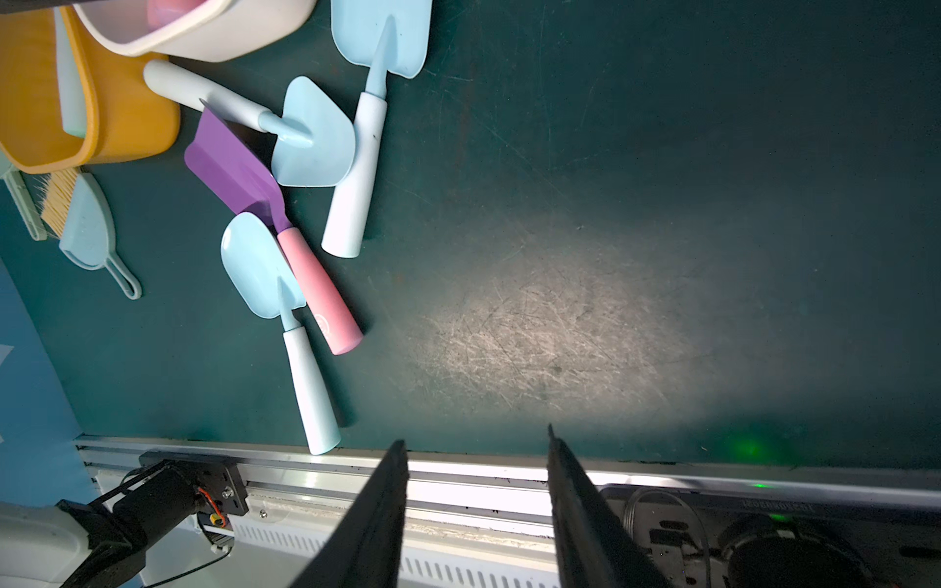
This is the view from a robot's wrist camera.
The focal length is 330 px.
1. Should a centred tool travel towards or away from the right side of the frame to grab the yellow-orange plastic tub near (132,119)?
away from
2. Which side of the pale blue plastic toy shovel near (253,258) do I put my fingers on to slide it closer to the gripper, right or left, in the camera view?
left
